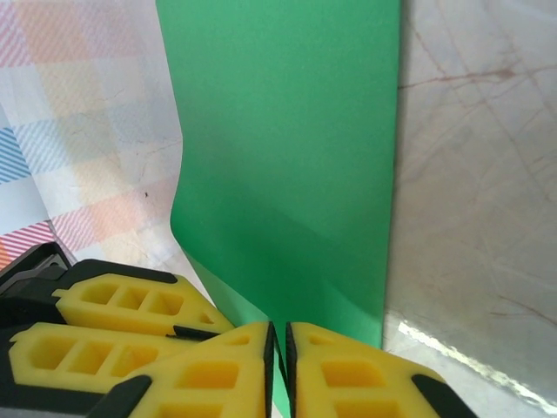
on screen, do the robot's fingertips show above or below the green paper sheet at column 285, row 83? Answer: Below.
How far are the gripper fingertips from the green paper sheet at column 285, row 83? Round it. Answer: Roughly 0.07 m.
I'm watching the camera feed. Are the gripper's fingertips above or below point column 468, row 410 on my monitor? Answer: Above.
